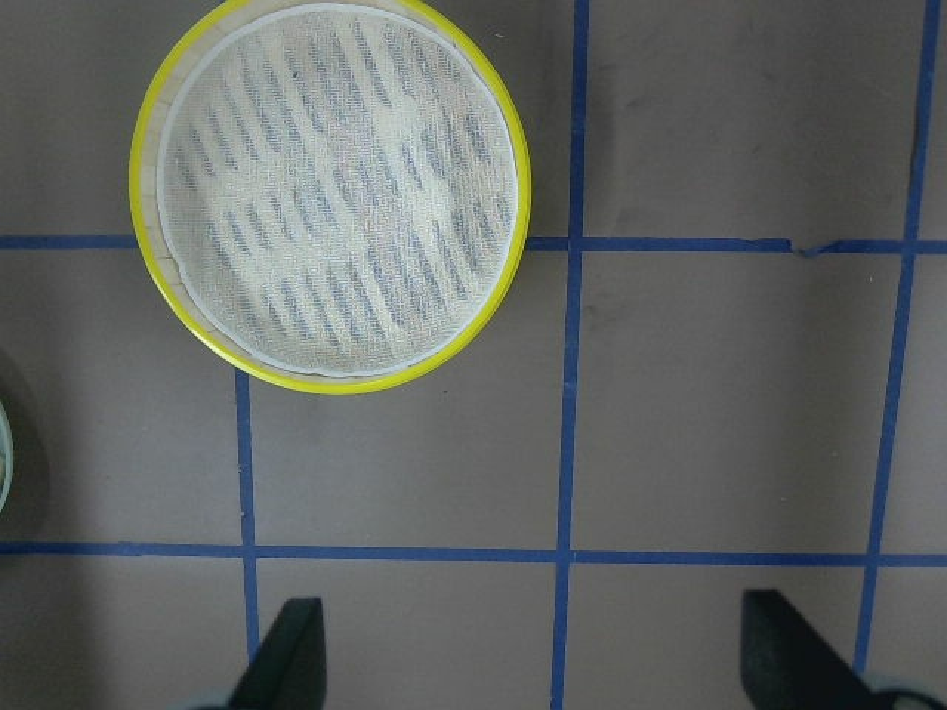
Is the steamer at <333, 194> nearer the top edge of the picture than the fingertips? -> yes
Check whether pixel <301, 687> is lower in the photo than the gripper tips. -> yes
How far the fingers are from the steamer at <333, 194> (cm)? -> 30.4
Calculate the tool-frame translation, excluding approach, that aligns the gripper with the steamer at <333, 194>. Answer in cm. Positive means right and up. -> (-9.7, 12.4)
